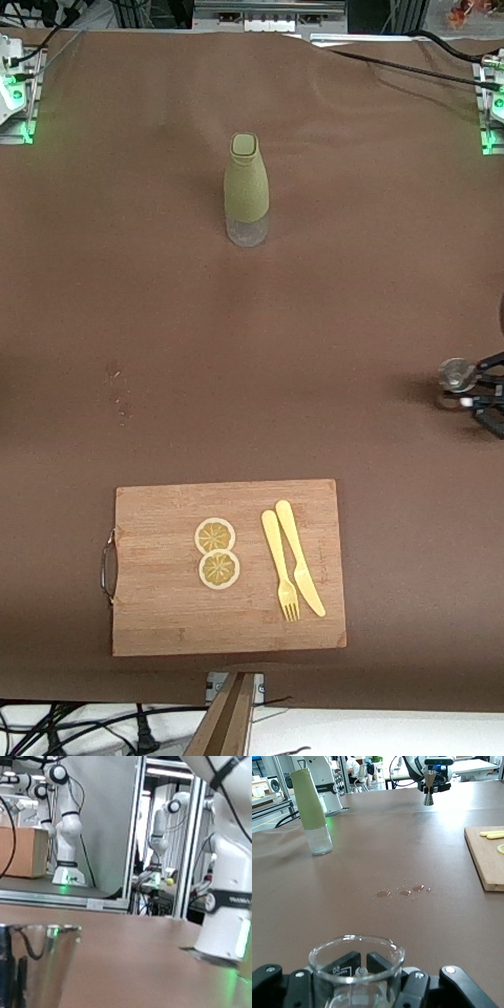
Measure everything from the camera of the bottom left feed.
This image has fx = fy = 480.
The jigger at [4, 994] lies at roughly 11.1 centimeters from the camera.
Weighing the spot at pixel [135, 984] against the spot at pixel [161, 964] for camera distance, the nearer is the spot at pixel [135, 984].
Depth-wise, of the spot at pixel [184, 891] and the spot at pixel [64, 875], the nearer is the spot at pixel [184, 891].
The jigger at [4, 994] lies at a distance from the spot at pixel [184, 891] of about 169.3 centimeters.
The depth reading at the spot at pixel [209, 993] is 77.6 centimeters.
